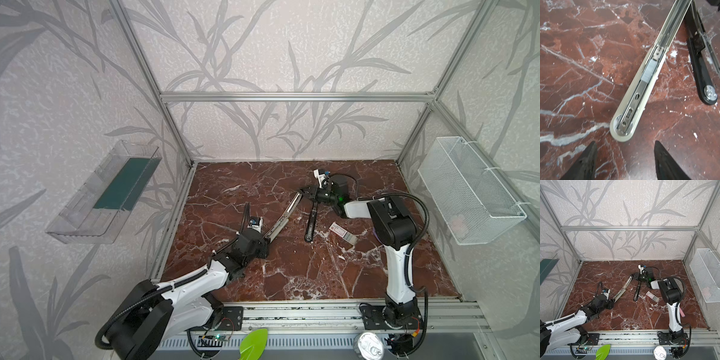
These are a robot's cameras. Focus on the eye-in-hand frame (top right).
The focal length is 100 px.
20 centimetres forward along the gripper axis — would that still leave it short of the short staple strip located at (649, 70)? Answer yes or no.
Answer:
no
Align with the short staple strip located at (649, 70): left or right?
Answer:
right
